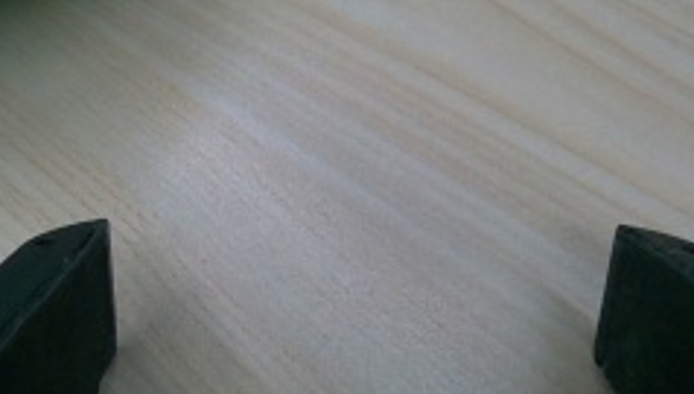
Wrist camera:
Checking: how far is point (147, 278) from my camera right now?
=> Roughly 4.2 inches
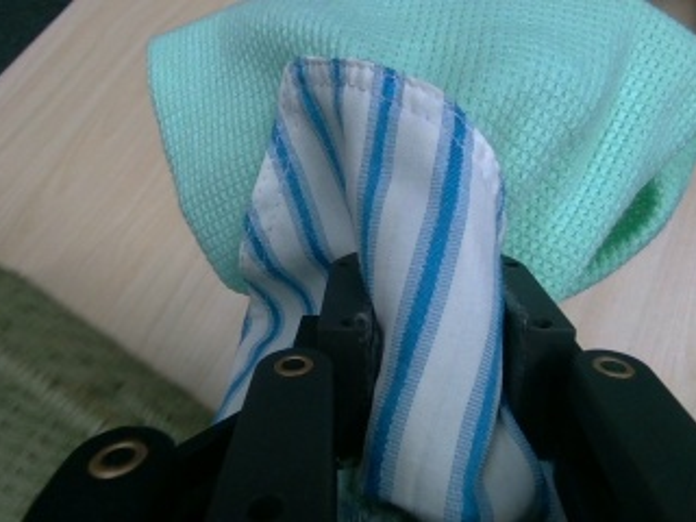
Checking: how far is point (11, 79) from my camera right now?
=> Roughly 15.3 inches
